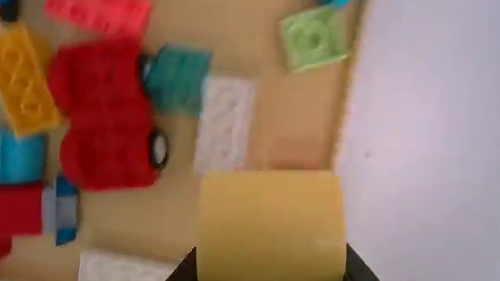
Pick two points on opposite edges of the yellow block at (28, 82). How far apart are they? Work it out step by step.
True size ≈ 6.5 cm
Edges: (8, 29), (46, 128)
Apparent size = sqrt((46 - 8)^2 + (128 - 29)^2) = 106 px
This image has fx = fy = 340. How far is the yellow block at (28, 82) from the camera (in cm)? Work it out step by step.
Distance from the camera = focal length * true size / apparent size = 340 * 6.5 / 106 = 20.8 cm
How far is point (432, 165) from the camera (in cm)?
23.4
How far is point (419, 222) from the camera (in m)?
0.240
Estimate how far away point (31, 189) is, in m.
0.226
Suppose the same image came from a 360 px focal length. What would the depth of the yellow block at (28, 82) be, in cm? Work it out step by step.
Distance from the camera = focal length * true size / apparent size = 360 * 6.5 / 106 = 22.1 cm
